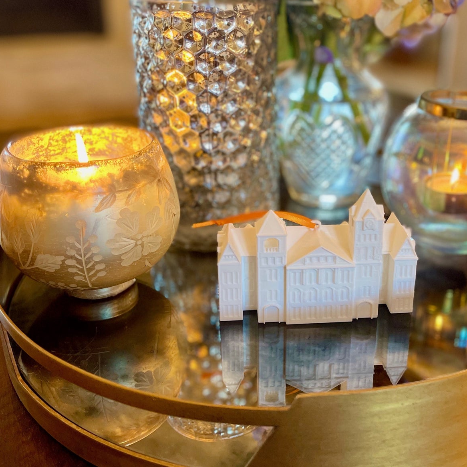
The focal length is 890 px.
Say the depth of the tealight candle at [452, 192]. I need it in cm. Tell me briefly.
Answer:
About 54.7 cm.
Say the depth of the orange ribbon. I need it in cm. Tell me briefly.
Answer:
About 51.6 cm.
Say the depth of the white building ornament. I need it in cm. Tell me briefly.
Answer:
About 46.2 cm.
